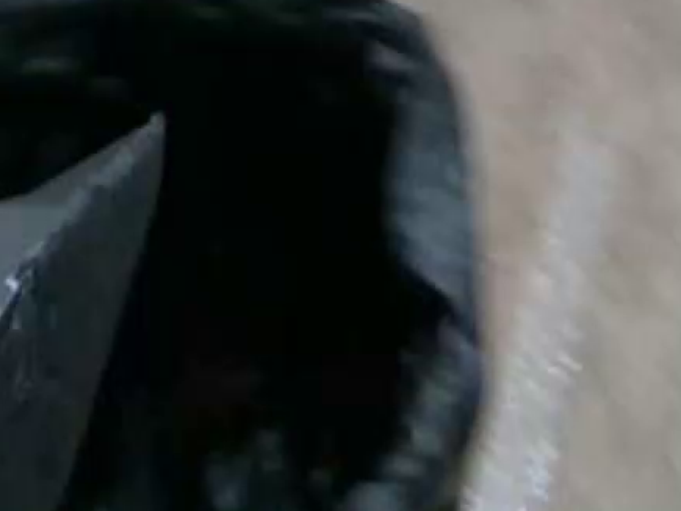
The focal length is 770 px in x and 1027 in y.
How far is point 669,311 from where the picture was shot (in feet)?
2.053

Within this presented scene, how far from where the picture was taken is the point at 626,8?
819 millimetres

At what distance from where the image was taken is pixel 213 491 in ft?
1.720

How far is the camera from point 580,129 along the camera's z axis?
725mm

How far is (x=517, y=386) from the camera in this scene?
592 mm

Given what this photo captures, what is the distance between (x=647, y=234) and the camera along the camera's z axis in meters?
0.666

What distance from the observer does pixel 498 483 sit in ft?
1.820

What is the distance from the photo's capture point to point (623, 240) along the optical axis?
0.661m

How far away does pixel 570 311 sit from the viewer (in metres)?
0.626
